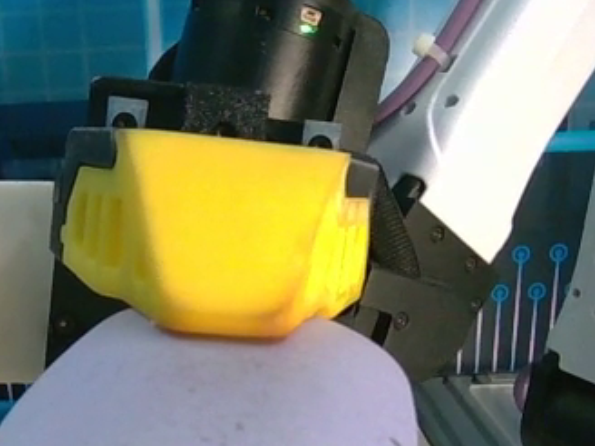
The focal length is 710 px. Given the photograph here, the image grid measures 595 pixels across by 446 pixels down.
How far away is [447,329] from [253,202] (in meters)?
0.18

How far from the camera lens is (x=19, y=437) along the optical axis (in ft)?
0.19

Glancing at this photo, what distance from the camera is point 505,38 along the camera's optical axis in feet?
0.93

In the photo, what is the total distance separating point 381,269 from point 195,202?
0.16 m

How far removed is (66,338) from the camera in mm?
155

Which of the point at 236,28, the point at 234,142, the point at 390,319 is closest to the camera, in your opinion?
the point at 234,142

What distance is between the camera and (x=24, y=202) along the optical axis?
0.558 ft

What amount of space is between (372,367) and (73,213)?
0.217ft

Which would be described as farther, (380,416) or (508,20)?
(508,20)

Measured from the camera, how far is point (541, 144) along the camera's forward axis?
0.969 ft

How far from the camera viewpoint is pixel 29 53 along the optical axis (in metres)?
0.63

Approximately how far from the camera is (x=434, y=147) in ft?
0.90

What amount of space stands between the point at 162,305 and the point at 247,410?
19 millimetres

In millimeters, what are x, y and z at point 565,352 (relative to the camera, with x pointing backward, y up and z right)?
(-407, -72, 145)

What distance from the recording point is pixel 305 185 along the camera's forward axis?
9.8cm

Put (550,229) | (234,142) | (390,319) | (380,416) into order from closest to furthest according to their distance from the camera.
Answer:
(380,416) < (234,142) < (390,319) < (550,229)

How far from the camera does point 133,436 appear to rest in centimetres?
6.1

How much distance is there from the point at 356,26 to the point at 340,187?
157mm

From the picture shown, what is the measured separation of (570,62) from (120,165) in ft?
0.80

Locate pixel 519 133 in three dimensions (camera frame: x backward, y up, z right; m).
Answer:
(-0.289, 0.034, 0.084)

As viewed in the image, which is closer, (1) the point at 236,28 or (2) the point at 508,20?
(1) the point at 236,28

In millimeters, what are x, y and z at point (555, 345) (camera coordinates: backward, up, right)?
(-414, -69, 143)
